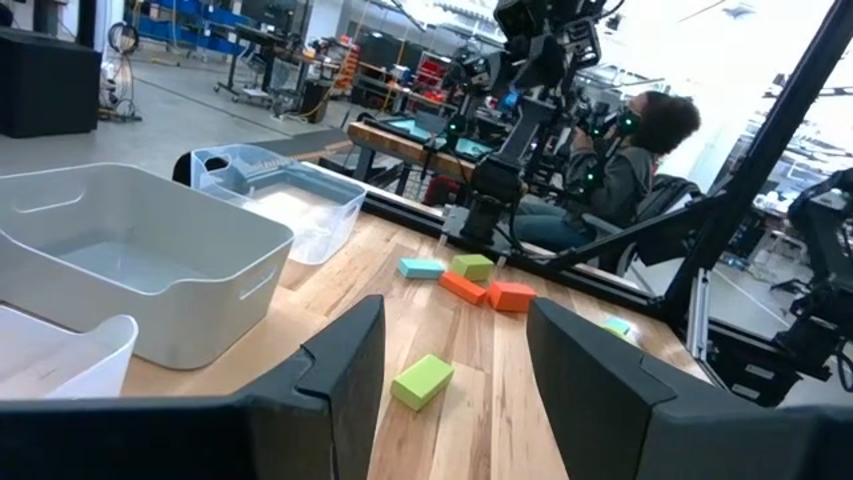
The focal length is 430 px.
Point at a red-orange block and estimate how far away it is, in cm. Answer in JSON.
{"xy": [455, 282], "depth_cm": 57.7}
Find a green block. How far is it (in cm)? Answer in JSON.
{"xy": [419, 384], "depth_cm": 35.2}
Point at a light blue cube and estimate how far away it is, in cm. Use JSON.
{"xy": [419, 268], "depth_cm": 57.5}
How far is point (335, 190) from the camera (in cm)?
75.7
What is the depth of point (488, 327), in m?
0.514
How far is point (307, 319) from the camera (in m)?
0.410
